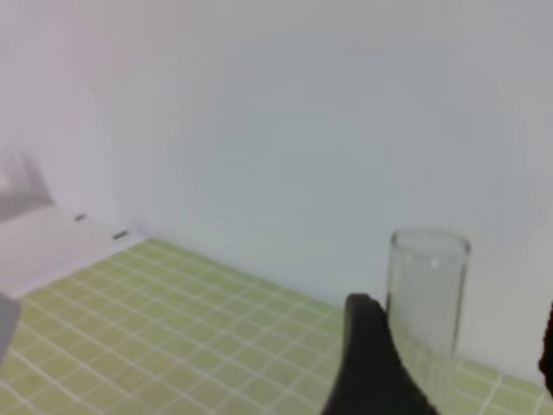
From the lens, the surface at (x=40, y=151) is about 47 in away.
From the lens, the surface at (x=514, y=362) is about 25 in away.
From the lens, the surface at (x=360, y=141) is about 26 in away.
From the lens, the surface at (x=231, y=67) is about 30 in away.
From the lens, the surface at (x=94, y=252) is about 39 in away.
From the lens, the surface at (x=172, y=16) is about 31 in away.
